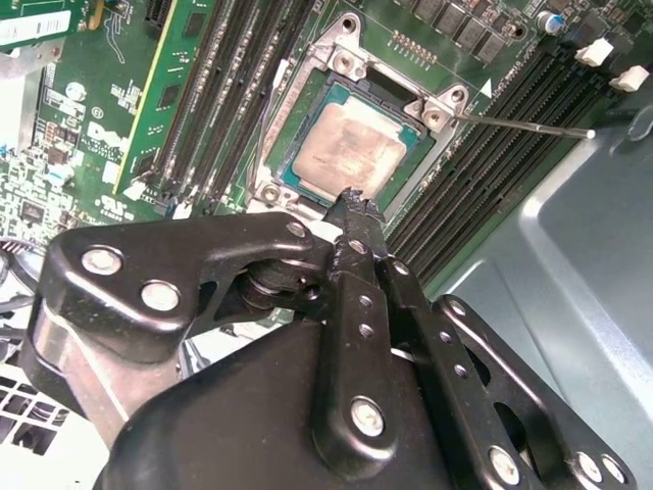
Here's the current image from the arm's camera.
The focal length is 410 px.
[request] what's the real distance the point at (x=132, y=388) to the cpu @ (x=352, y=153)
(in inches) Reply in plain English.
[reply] Estimated: 5.7 in.
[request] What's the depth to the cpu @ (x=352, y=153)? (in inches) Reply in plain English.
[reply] That's 7.3 in.
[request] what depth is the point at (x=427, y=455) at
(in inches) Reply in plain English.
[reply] Close to 2.7 in.
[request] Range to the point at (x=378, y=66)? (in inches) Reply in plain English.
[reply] 6.6 in from the camera.
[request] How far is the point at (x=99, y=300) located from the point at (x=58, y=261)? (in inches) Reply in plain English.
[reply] About 0.4 in, straight-line.
